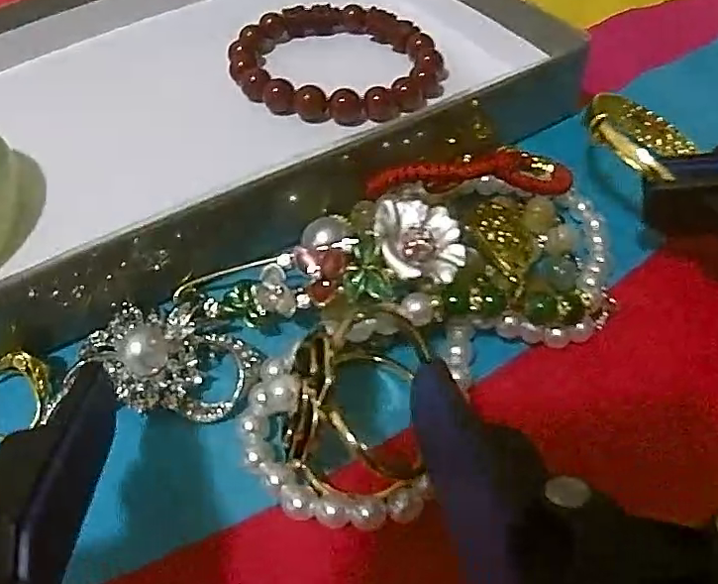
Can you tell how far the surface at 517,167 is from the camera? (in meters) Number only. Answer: 0.169
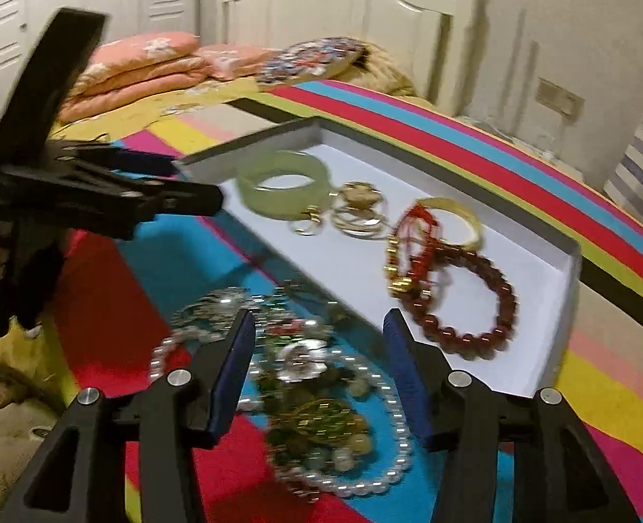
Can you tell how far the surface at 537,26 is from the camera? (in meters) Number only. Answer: 0.638
